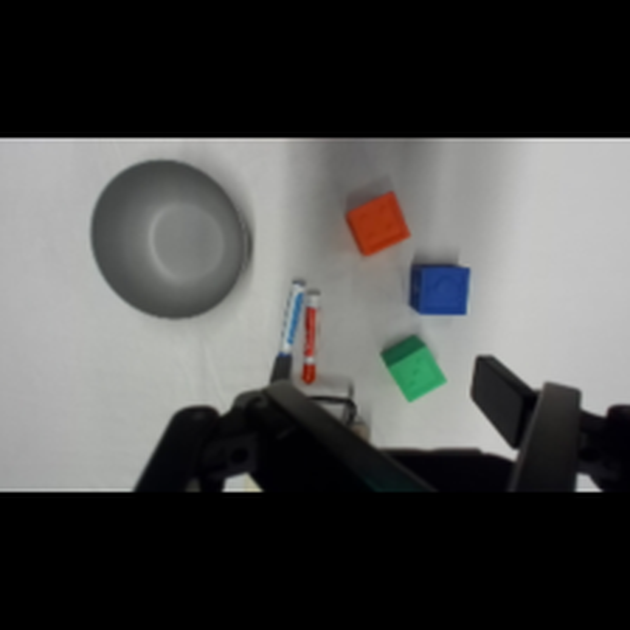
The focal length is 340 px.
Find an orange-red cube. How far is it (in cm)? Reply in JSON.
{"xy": [378, 223], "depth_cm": 38.2}
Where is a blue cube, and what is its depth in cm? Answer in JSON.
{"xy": [437, 291], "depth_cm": 38.9}
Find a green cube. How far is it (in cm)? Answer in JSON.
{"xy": [412, 364], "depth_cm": 41.0}
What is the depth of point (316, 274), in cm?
44.2
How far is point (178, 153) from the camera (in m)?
0.417
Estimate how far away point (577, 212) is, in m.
0.417
